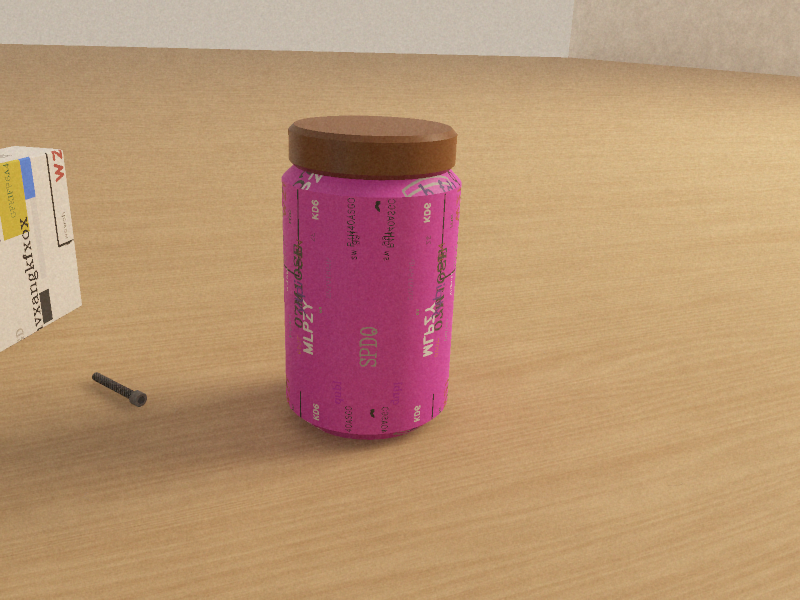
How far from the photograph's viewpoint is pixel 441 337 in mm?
283

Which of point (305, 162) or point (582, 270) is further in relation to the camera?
point (582, 270)

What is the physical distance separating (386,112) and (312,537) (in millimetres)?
1253

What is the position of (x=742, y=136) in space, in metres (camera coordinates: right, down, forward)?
(0.589, -0.281, 1.252)

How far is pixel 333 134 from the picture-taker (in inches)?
9.74

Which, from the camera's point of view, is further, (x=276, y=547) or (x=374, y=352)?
(x=374, y=352)

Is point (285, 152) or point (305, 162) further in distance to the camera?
point (285, 152)

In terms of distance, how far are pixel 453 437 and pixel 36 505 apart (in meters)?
0.151

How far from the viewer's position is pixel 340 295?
0.858ft

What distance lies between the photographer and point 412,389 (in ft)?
0.916

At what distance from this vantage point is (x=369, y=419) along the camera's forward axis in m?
0.278

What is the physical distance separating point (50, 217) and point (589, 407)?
28.3 centimetres

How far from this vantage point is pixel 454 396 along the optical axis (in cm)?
32.5

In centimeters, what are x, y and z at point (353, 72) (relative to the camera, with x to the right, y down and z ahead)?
(-16.6, -81.1, 259.6)

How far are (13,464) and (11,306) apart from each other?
0.382ft

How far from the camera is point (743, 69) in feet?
12.885

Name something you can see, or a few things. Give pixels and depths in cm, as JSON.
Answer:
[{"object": "bolt", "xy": [122, 390], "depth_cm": 31.0}]

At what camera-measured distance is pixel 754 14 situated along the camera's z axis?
12.560 feet
